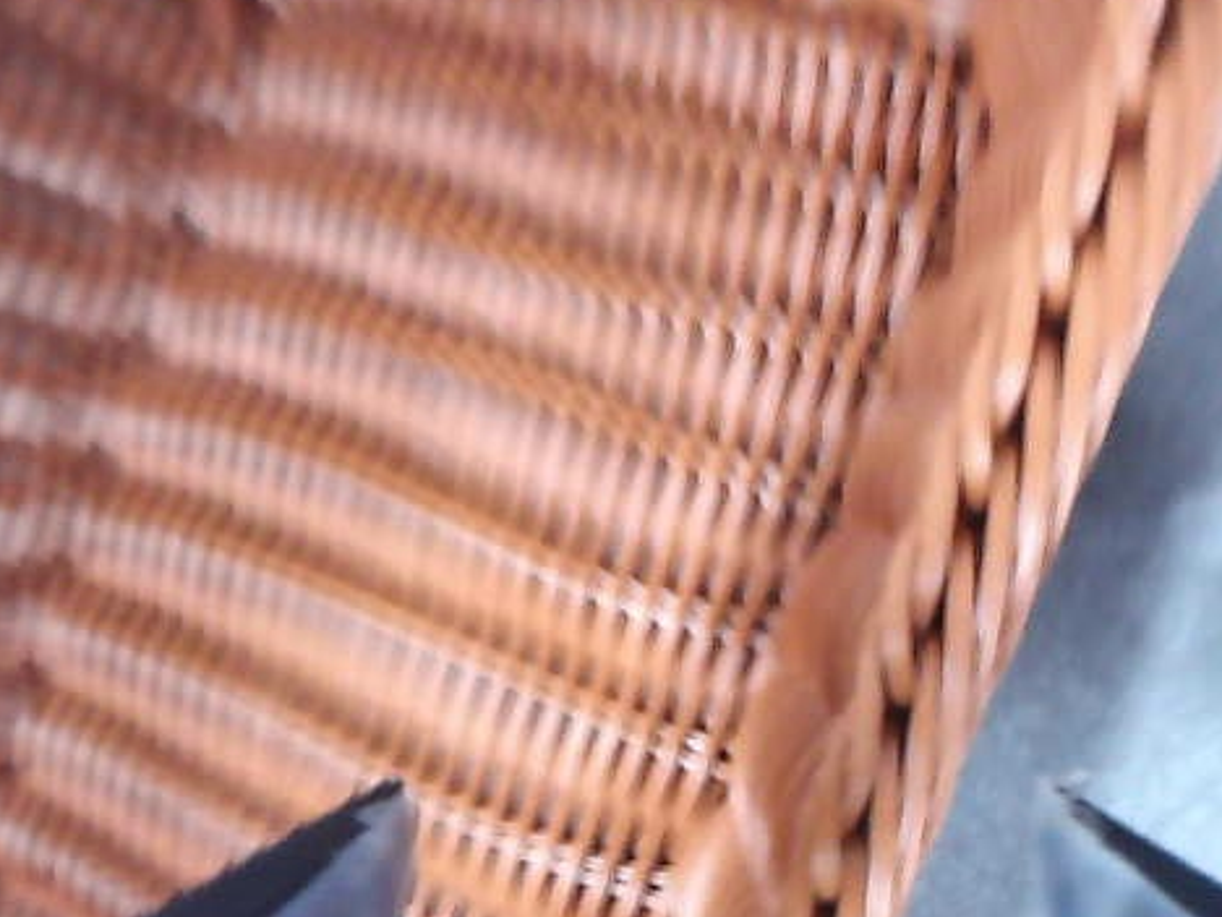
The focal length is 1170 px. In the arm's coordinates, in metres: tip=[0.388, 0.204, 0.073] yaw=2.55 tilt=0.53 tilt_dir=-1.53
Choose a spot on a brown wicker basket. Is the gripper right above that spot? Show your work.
Brown wicker basket: pixel (549, 390)
Where the gripper would land: (755, 807)
Offset right in the image ≈ -0.050 m
Offset up in the image ≈ 0.060 m
Image right, in the arm's axes = (cos(yaw), sin(yaw)) = (cos(2.55), sin(2.55)) = (-0.830, 0.558)
Image up, in the arm's axes = (-sin(yaw), cos(yaw)) = (-0.558, -0.830)
Move = offset right × image right + offset up × image up = -0.050 × (-0.830, 0.558) + 0.060 × (-0.558, -0.830) = (0.008, -0.078) m
Goal = tip + move = (0.388, 0.204) + (0.008, -0.078) = (0.396, 0.126) m
Distance to move = √(0.008² + (-0.078)²) = 0.078 m
Lined up (within 0.02 m)? 0.078 ≥ 0.02, so no
